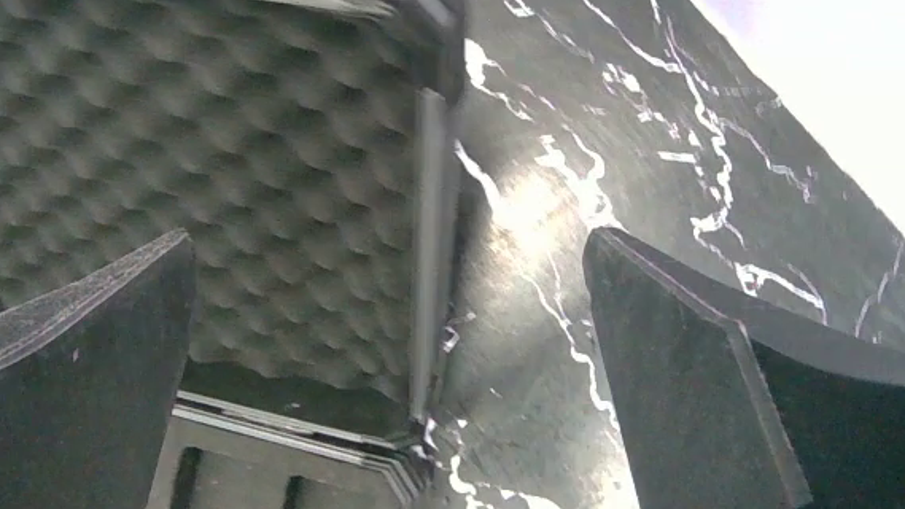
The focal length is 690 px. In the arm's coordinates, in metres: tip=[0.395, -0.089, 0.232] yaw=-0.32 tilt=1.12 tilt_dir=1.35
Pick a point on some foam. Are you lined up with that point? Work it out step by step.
Foam: at (77, 131)
Where the gripper would land if lowered vertically: (444, 268)
Error right in the picture ~ -0.139 m
Error up in the picture ~ 0.053 m
Picture right, in the arm's axes = (cos(yaw), sin(yaw)) = (cos(-0.32), sin(-0.32)) = (0.949, -0.315)
Picture up, in the arm's axes = (-sin(yaw), cos(yaw)) = (0.315, 0.949)
Move = error right * picture right + error up * picture up = -0.139 * (0.949, -0.315) + 0.053 * (0.315, 0.949) = (-0.115, 0.094) m
Goal = tip + move = (0.395, -0.089) + (-0.115, 0.094) = (0.280, 0.005) m
Distance to move = sqrt((-0.115)**2 + 0.094**2) = 0.149 m
Lined up (within 0.02 m)? 0.149 >= 0.02, so no
